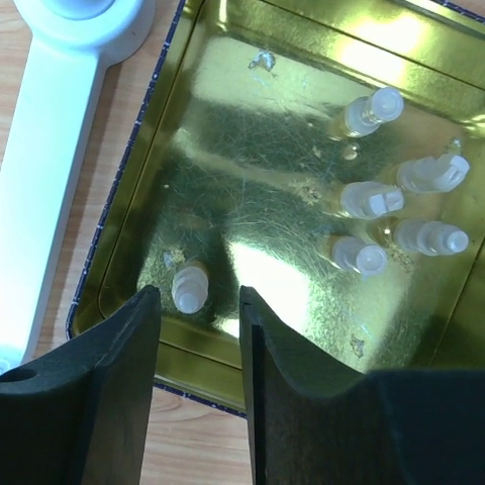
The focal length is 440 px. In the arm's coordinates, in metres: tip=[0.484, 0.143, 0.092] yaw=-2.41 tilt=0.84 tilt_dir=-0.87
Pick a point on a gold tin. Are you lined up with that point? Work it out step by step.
Gold tin: at (243, 161)
Where the gripper would land if lowered vertically: (200, 279)
Error right in the picture ~ 0.020 m
Error up in the picture ~ 0.056 m
Picture right, in the arm's axes = (cos(yaw), sin(yaw)) = (cos(-2.41), sin(-2.41)) = (-0.744, -0.668)
Picture up, in the arm's axes = (-sin(yaw), cos(yaw)) = (0.668, -0.744)
Move = error right * picture right + error up * picture up = 0.020 * (-0.744, -0.668) + 0.056 * (0.668, -0.744) = (0.023, -0.055) m
New position = tip + move = (0.484, 0.143) + (0.023, -0.055) = (0.507, 0.088) m
Distance to move = sqrt(0.023**2 + (-0.055)**2) = 0.060 m
Lined up (within 0.02 m)? 0.060 >= 0.02, so no
